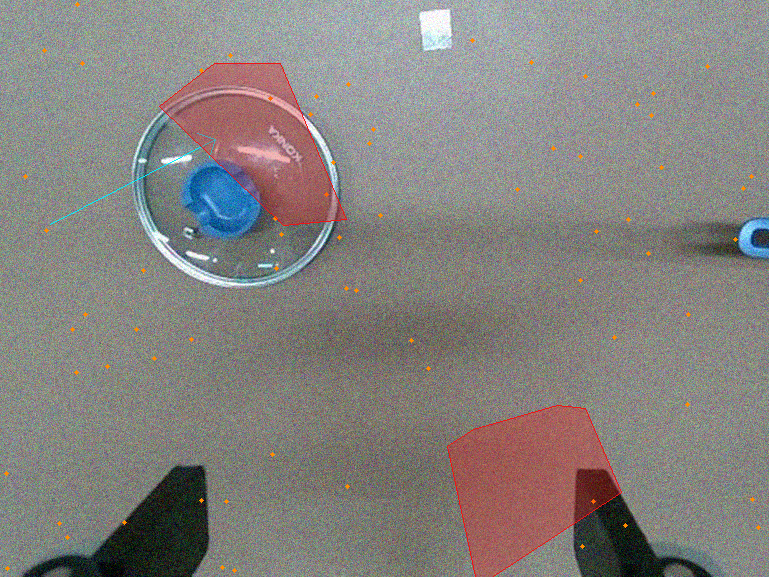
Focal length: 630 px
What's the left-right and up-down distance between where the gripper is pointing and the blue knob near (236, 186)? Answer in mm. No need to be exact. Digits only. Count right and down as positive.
[-150, -79]
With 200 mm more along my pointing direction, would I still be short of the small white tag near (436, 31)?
yes
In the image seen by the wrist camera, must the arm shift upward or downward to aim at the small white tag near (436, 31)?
up
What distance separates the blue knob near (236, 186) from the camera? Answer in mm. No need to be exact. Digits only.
506
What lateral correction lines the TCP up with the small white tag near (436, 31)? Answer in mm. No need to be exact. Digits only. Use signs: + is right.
11
